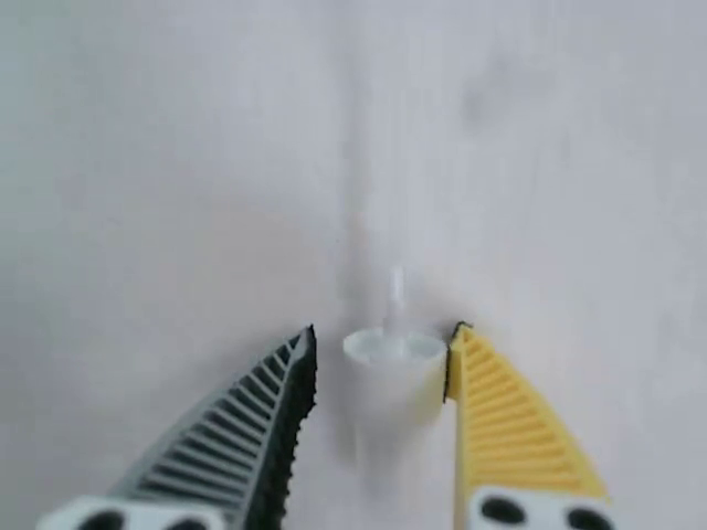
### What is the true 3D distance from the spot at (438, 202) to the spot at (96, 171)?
~3.8 inches

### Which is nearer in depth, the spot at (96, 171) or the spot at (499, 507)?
It looks like the spot at (499, 507) is nearer.

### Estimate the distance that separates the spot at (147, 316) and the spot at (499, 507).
Straight line: 4.4 inches.

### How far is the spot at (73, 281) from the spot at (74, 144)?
Around 1.6 inches.

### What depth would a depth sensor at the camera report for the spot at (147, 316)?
Maybe 5.9 inches.

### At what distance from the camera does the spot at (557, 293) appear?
5.5 inches.

